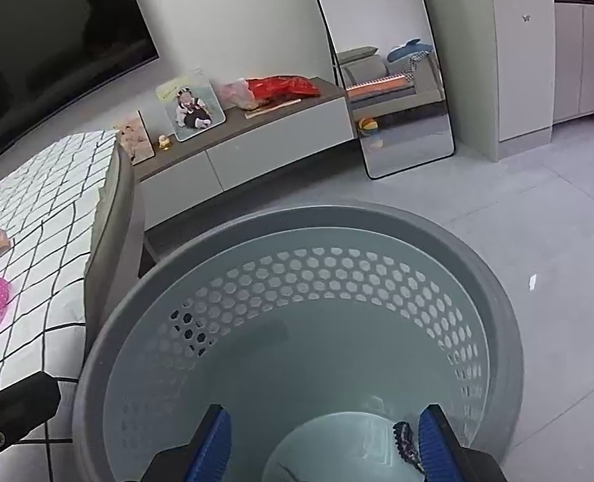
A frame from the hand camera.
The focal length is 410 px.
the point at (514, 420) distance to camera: 6 inches
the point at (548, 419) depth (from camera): 28 inches
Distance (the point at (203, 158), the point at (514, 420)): 53 inches
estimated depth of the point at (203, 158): 54 inches
